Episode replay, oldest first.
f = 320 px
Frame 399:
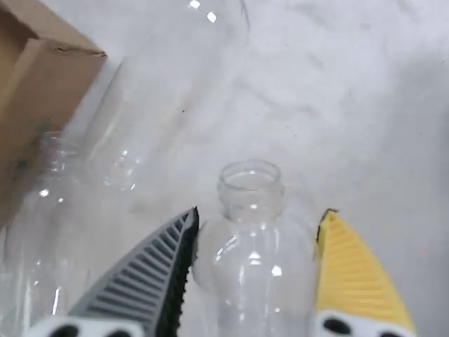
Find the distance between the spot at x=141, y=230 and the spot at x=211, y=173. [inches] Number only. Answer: 2.3
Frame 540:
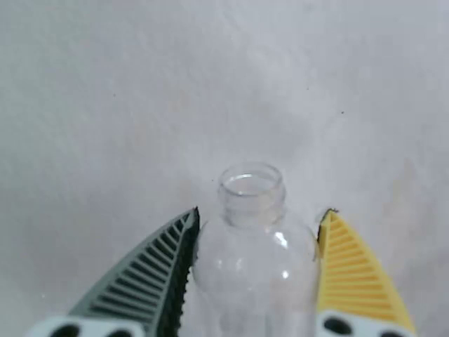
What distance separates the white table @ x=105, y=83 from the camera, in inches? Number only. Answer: 5.9
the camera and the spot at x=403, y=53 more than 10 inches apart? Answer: no
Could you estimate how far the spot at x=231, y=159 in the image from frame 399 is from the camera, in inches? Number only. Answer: 6.9
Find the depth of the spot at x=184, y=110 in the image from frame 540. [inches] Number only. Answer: 5.9
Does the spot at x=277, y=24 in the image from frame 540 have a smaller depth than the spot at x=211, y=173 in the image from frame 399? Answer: yes
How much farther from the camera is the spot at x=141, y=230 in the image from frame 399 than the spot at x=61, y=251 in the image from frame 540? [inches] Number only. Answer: 1.4
